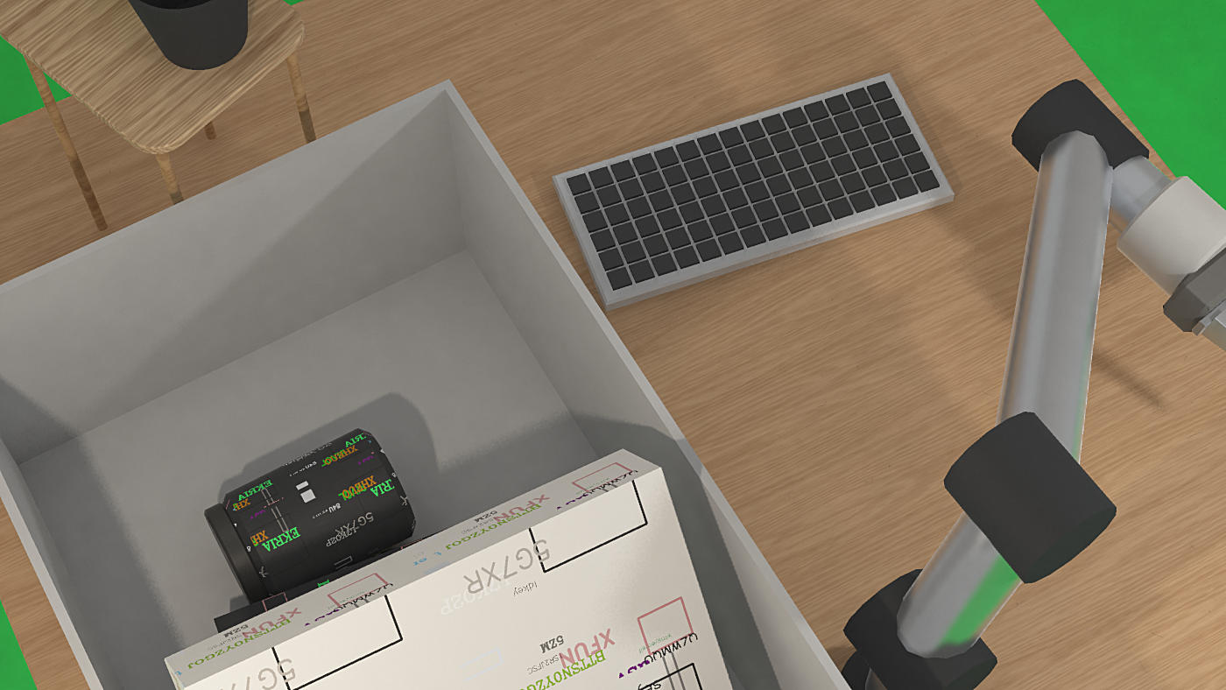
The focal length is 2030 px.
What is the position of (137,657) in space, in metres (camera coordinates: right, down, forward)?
(-0.344, 0.226, 1.472)

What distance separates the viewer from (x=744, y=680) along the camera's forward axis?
144.5cm

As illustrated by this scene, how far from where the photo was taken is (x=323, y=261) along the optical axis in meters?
1.543

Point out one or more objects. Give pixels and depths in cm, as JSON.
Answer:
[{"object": "jar", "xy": [312, 517], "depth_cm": 143.2}]

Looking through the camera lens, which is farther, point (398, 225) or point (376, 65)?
point (376, 65)

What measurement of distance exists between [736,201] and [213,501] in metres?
0.477

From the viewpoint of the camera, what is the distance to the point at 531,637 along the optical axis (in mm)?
1241

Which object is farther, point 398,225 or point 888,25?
point 888,25

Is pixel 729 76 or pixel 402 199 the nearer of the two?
pixel 402 199

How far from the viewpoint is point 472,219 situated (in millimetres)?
1565

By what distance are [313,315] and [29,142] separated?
0.306m

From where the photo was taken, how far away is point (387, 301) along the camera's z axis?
1615 mm

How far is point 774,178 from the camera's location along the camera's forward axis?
1.652 meters

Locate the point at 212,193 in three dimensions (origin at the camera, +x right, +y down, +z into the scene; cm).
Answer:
(-27.7, -10.5, 140.7)

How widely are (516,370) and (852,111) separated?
0.363m

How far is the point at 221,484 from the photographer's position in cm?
153.8

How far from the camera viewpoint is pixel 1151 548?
1.511 meters

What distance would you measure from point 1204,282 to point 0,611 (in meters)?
1.437
